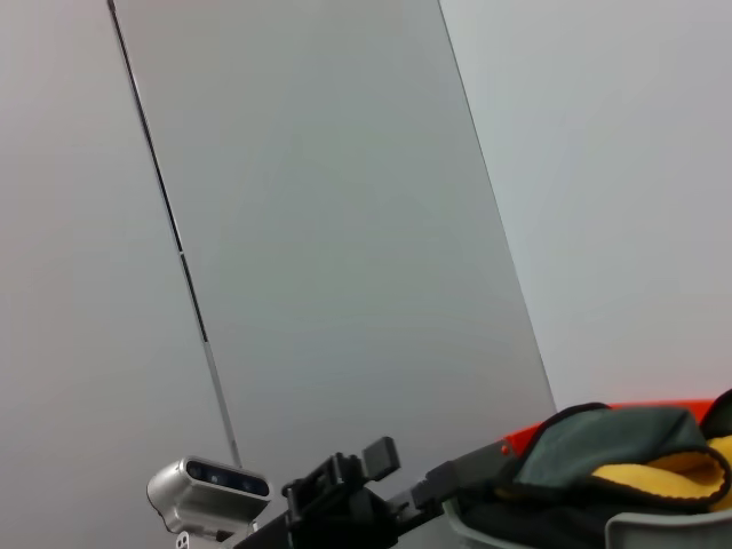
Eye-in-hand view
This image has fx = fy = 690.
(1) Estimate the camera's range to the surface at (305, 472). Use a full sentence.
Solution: The surface at (305, 472) is at a depth of 76.2 centimetres.
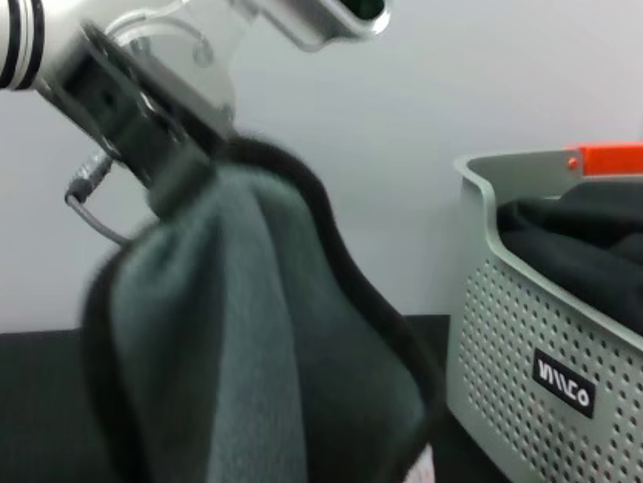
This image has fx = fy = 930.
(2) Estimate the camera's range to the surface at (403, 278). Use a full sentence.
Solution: The surface at (403, 278) is at a depth of 82.0 centimetres.
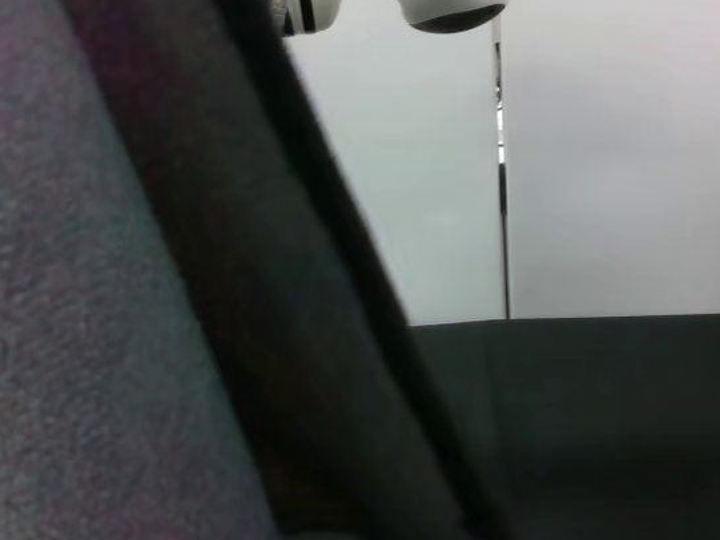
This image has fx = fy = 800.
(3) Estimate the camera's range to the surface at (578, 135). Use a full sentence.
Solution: The surface at (578, 135) is at a depth of 65.2 centimetres.
